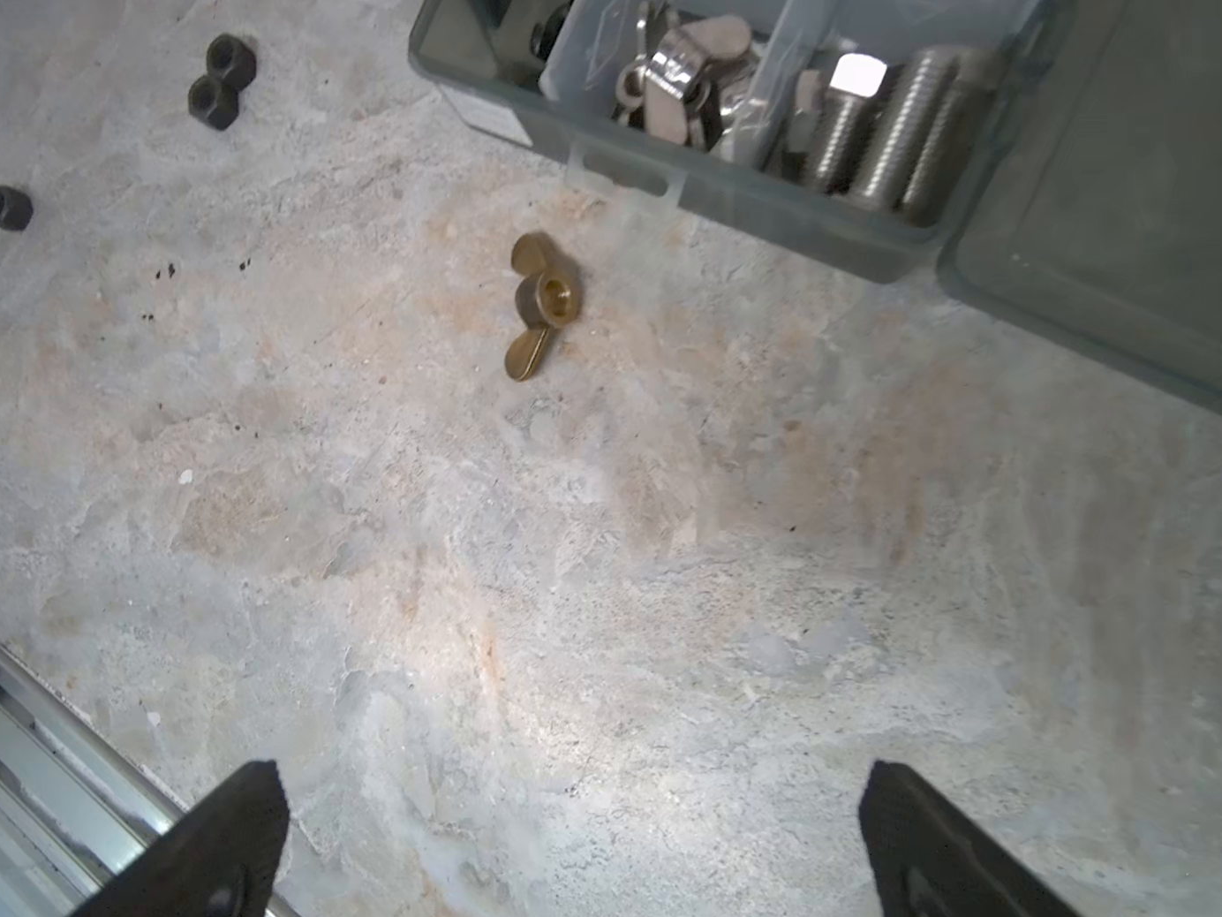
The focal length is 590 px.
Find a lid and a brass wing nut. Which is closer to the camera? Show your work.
Lid: pixel (1208, 227), depth ~ 19.3 cm
Brass wing nut: pixel (548, 293), depth ~ 24.5 cm
Comparison: 19.3 < 24.5
Closer: lid
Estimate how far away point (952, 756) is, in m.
0.202
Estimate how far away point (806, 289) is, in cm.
22.6
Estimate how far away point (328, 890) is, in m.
0.263
